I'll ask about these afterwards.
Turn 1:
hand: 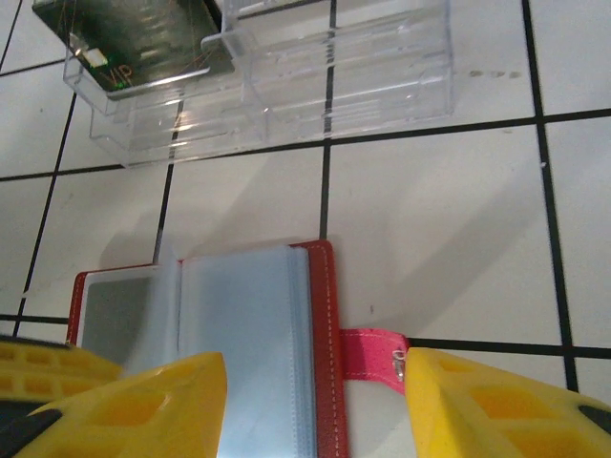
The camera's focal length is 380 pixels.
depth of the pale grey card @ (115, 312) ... 206 millimeters.
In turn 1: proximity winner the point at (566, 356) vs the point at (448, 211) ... The point at (566, 356).
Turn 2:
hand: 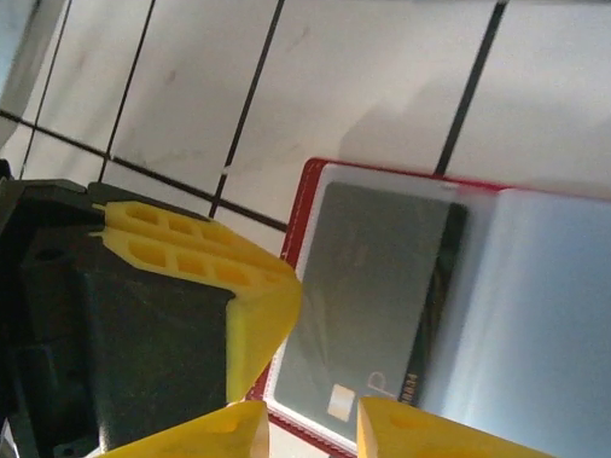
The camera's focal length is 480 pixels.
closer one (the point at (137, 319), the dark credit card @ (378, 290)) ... The point at (137, 319).
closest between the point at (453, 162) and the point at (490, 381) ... The point at (490, 381).
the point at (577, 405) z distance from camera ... 125 millimeters.
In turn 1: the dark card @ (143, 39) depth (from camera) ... 192 millimeters.
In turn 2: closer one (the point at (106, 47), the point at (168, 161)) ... The point at (168, 161).
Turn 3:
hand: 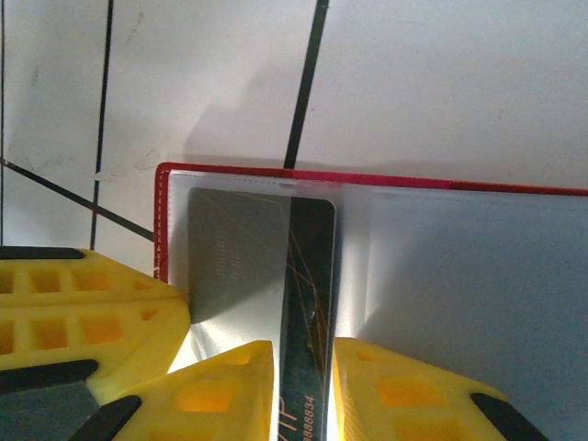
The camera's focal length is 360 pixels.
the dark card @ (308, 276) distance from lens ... 105 millimeters.
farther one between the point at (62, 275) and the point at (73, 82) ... The point at (73, 82).
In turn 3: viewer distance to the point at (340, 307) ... 102 millimeters.
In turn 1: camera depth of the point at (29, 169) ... 275 millimeters.
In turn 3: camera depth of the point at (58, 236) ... 188 millimeters.
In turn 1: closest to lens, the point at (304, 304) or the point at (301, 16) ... The point at (304, 304).
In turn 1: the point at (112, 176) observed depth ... 245 millimeters.
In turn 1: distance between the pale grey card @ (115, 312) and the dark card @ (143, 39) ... 145 millimeters.
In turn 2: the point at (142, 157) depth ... 262 millimeters.
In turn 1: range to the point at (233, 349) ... 177 millimeters.
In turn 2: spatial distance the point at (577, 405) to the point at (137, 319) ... 116 millimeters.
